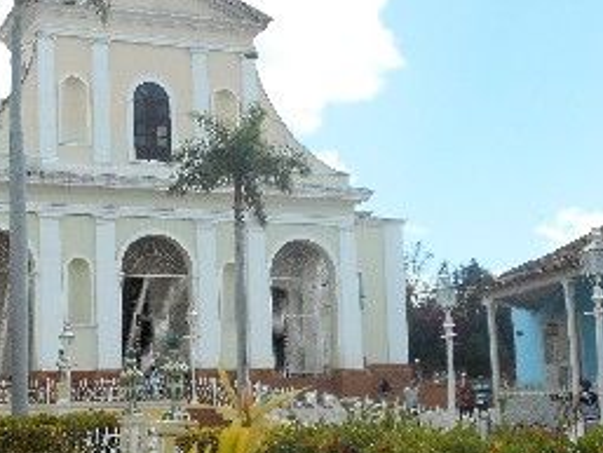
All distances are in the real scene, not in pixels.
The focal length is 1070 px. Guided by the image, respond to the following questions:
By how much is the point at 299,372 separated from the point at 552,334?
33.2 ft

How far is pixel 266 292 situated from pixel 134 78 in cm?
744

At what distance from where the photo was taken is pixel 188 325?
99.2 ft

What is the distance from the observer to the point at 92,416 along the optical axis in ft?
36.1

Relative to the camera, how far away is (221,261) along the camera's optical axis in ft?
100

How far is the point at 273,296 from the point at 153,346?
423cm

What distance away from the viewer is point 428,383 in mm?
30433

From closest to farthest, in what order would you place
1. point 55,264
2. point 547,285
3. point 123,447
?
point 123,447 → point 547,285 → point 55,264

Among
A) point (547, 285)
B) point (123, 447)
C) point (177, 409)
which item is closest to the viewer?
point (123, 447)

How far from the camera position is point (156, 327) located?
101ft

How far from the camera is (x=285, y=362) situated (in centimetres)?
3225

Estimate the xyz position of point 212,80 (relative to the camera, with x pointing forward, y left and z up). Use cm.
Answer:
(3279, 274, 438)

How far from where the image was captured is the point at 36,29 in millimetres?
30656

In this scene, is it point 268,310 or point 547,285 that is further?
point 268,310

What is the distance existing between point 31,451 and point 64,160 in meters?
20.6

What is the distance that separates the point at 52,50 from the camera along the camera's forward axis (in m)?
30.6

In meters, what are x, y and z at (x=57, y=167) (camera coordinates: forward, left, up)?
(29.36, 6.78, 1.66)

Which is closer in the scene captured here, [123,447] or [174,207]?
[123,447]

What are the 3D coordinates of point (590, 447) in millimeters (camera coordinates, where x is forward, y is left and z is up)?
(4945, -1286, -999)

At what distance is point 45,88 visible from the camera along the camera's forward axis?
30.3 meters

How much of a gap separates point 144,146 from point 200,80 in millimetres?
2660

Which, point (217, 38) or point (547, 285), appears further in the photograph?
point (217, 38)

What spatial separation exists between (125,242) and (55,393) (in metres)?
6.63
